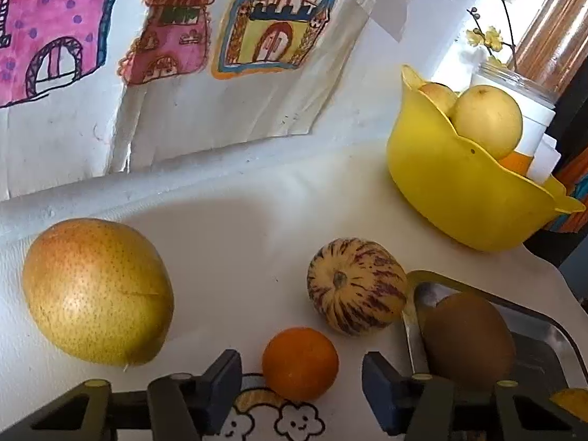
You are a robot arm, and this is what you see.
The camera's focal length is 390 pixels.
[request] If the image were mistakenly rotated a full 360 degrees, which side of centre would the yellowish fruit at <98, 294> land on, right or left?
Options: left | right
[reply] left
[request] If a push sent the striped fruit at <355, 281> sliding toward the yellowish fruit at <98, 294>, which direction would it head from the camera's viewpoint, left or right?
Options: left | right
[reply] left
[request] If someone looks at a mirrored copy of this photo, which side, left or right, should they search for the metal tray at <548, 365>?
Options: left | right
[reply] left
